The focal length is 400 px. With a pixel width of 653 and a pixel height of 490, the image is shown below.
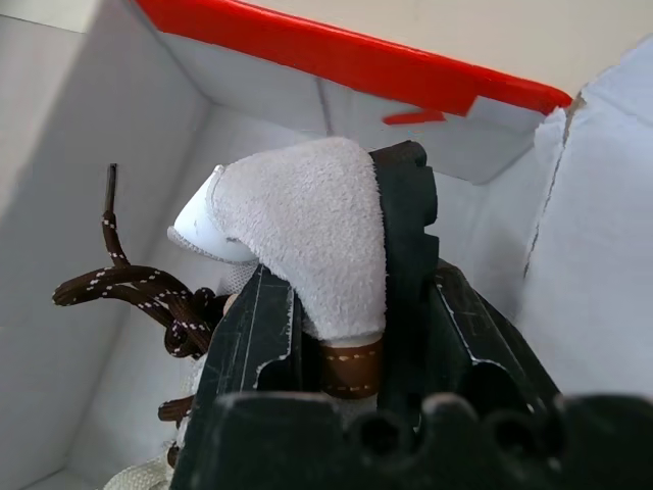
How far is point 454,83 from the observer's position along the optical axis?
131mm

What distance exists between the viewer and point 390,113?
0.17 m

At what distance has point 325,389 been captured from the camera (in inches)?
2.76

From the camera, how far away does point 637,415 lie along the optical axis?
0.06 metres

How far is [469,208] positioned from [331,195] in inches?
5.02

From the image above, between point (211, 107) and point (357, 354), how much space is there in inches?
7.60

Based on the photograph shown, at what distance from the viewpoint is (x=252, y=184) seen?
74 mm

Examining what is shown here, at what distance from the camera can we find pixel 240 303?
0.224ft

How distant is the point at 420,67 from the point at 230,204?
90mm

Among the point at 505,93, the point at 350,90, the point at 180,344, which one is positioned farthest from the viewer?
the point at 350,90

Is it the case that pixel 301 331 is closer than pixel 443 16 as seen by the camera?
Yes

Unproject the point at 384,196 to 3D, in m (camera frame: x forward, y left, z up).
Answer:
(0.076, -0.012, 0.009)

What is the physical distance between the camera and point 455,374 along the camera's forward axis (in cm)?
6.5

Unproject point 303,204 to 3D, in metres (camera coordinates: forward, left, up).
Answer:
(0.070, 0.003, 0.007)

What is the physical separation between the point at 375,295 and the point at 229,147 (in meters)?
0.17

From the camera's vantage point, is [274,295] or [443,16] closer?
[274,295]

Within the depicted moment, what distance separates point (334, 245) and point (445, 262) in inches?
1.08

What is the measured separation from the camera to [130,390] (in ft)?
0.67

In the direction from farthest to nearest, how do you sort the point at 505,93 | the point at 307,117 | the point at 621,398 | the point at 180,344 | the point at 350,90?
the point at 307,117 → the point at 350,90 → the point at 505,93 → the point at 180,344 → the point at 621,398

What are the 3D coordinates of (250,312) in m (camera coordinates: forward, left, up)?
(0.065, 0.012, -0.011)

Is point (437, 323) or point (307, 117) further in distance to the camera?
point (307, 117)

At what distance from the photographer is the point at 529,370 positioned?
63 millimetres
